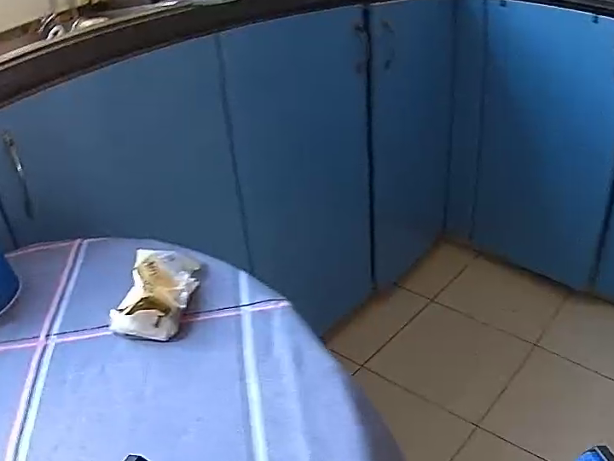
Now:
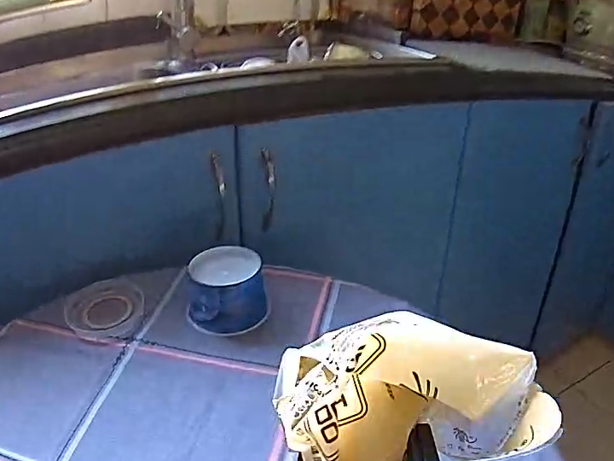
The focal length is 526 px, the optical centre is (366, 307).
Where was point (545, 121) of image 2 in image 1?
[312, 35]
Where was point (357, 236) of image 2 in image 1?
[132, 198]
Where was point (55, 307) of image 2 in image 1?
out of view
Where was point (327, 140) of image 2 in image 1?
[68, 108]
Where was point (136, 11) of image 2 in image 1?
out of view
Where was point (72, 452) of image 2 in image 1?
out of view
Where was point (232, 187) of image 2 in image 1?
out of view
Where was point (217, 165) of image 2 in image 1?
out of view
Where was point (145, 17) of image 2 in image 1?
out of view
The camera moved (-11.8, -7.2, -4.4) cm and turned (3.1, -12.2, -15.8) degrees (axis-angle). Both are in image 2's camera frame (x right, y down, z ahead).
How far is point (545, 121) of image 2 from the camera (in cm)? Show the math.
Match in image 1: (312, 35)
Lens distortion: too large to triangulate
Depth ≈ 87.8 cm
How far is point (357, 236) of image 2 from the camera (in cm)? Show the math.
Match in image 1: (132, 198)
Lens distortion: too large to triangulate
Depth ≈ 77.5 cm
